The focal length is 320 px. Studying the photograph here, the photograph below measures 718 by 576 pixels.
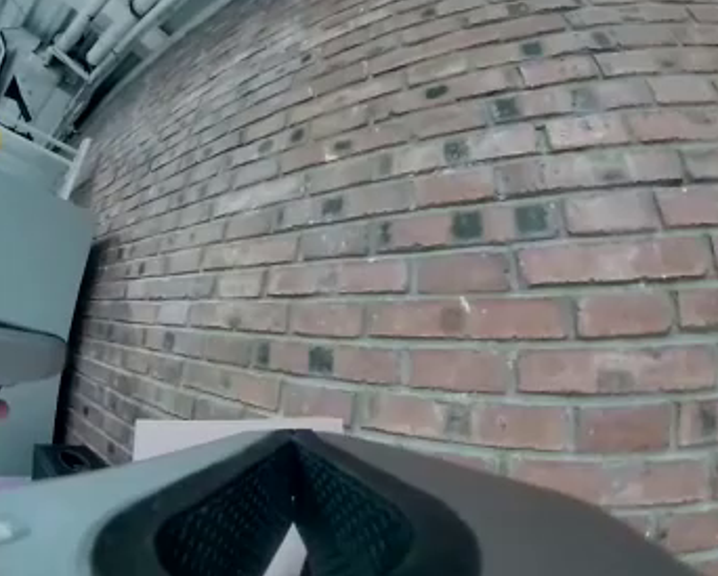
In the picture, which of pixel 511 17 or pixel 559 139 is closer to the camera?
pixel 559 139

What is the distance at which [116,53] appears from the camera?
109.8 cm

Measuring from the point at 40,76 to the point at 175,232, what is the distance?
1.956 meters

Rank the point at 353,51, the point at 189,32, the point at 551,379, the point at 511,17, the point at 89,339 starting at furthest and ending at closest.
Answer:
the point at 189,32 > the point at 89,339 > the point at 353,51 > the point at 511,17 > the point at 551,379

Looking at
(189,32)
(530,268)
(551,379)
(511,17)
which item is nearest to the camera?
(551,379)

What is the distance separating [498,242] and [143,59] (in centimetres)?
212.3

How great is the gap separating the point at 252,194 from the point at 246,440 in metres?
0.569

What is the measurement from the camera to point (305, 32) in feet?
2.227

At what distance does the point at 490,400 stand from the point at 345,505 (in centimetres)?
31.7

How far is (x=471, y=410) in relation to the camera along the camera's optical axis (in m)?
0.355

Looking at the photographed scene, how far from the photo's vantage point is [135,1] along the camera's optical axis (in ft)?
2.850

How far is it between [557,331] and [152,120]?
1.338 m

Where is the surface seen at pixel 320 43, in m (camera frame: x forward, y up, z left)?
(0.636, 0.582, 0.070)

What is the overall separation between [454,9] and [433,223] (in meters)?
0.475

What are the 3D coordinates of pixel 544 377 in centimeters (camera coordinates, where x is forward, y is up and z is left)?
(33.5, -9.8, -20.7)

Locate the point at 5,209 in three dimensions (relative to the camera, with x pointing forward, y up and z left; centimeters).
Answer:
(52.4, 21.2, 95.1)

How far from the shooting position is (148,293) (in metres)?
0.653

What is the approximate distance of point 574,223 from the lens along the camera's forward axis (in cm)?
35.9

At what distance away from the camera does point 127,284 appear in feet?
2.322

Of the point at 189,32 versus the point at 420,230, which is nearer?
the point at 420,230

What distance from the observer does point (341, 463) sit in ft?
0.284

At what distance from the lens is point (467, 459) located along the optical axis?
34.2 cm

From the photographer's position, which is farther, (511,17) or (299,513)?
(511,17)
